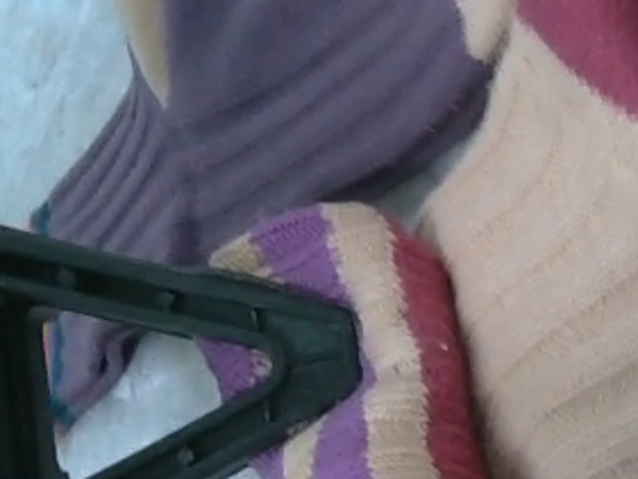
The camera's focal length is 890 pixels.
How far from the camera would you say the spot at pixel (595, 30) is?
Roughly 112 millimeters
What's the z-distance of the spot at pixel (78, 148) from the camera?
Roughly 376 millimeters
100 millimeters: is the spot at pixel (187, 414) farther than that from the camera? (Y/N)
Y
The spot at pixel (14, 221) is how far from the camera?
Roughly 440 millimeters
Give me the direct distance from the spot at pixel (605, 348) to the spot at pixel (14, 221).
Roughly 372 millimeters
